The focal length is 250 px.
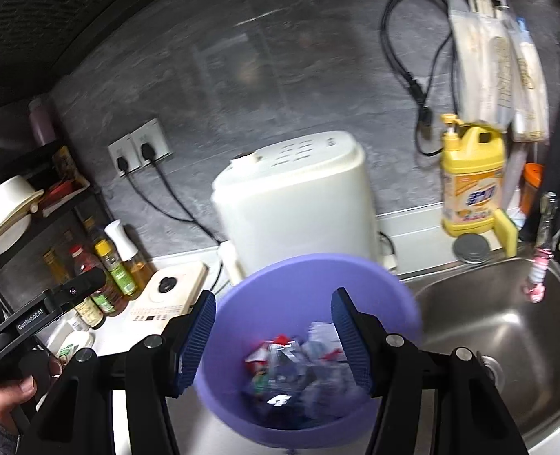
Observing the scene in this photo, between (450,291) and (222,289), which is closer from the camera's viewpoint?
(450,291)

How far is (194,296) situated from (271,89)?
1.493 feet

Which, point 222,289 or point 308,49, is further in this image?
point 222,289

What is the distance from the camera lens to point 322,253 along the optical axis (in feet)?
0.884

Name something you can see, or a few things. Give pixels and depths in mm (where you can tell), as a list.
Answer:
- purple bin (304, 340)
- yellow detergent jug (471, 181): 353 mm
- cream appliance (291, 201): 263 mm
- sink (495, 336)

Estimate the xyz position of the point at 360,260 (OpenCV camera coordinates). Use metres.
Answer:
(0.080, 0.033, 0.240)

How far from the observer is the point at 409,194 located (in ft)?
1.551

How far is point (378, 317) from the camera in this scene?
0.225 m

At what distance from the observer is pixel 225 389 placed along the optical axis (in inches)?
7.61

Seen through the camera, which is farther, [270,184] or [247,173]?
[247,173]

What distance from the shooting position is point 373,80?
0.371 metres

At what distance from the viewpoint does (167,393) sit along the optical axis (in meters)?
0.060

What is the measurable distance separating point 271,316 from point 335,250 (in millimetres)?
108

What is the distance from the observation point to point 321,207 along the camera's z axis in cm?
26.4

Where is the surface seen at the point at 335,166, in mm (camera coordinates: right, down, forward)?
(58, -63, 249)

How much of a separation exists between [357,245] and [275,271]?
10.3 centimetres

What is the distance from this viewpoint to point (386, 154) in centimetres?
44.0

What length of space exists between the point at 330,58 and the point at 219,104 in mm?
225
